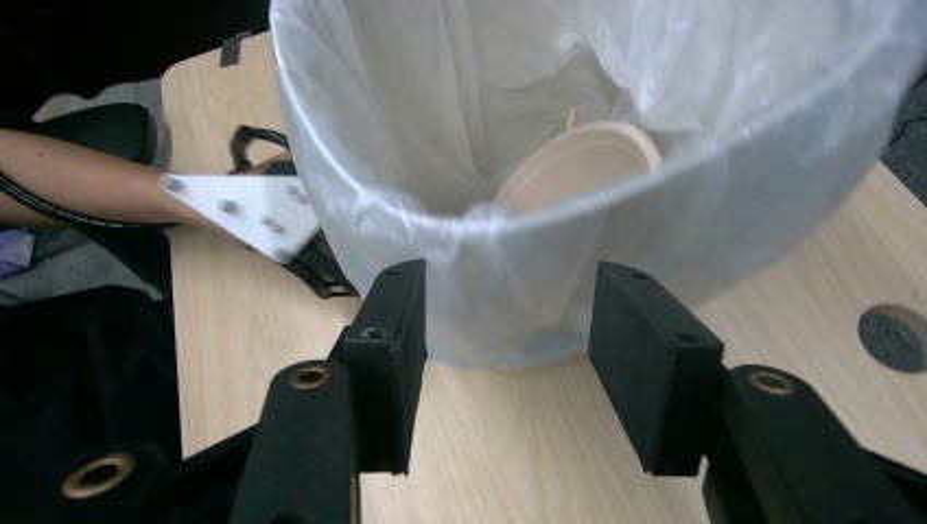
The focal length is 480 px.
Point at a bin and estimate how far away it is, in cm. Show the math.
Position in the image: (711, 219)
Edges: (304, 184), (855, 184)
Size in pixels = 855 - 304 = 551 px
Actual size: about 18.1 cm
Distance = focal length * actual size / size in pixels = 480 * 18.1 / 551 = 15.8 cm
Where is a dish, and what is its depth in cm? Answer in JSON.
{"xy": [580, 164], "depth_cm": 33.0}
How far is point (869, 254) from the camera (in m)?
0.353
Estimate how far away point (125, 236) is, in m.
0.546
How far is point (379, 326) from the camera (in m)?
0.077
